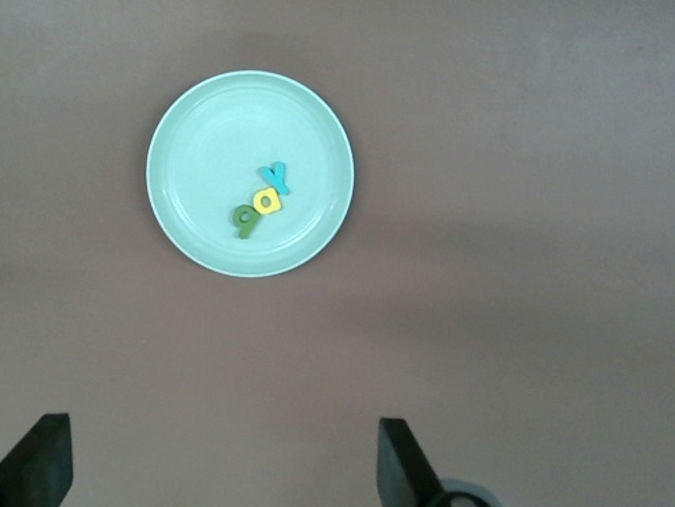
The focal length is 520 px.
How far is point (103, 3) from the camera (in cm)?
48.9
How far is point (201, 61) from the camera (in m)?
0.500
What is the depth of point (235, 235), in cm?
53.7
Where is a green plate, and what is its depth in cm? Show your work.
Location: (192, 171)
Opposite edges: (146, 174), (354, 174)
Apparent span = 354 - 146 = 208 px
Real span ≈ 20.0 cm
Distance from the camera = focal length × real span / apparent span = 520 × 20.0 / 208 = 50.0 cm
